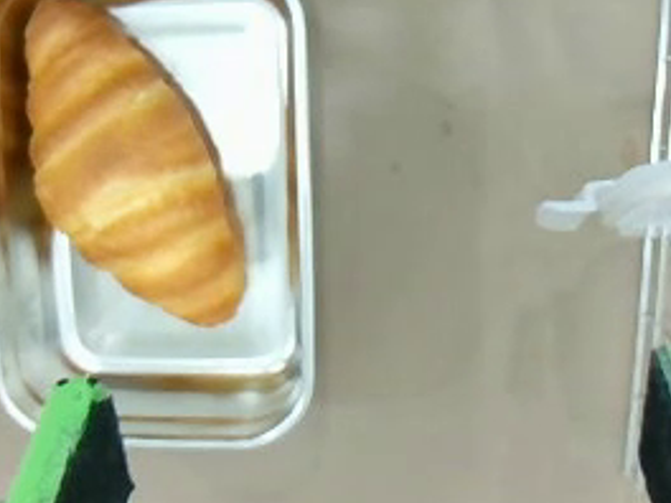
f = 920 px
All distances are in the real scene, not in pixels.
The estimated distance from pixel <163, 181> to pixel <321, 265> is 83 mm.
Pixel <321, 265> sits 391 mm from the camera.
Along the camera's viewing axis, pixel <407, 39> is 369 mm out.
